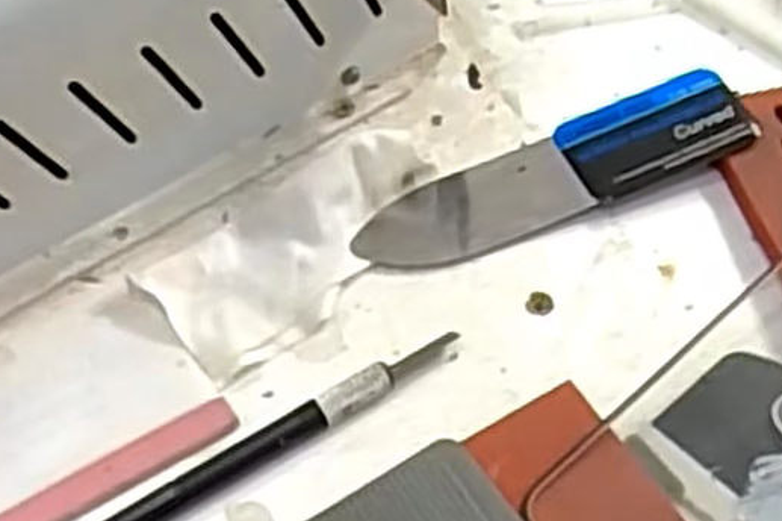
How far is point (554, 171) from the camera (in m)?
0.341
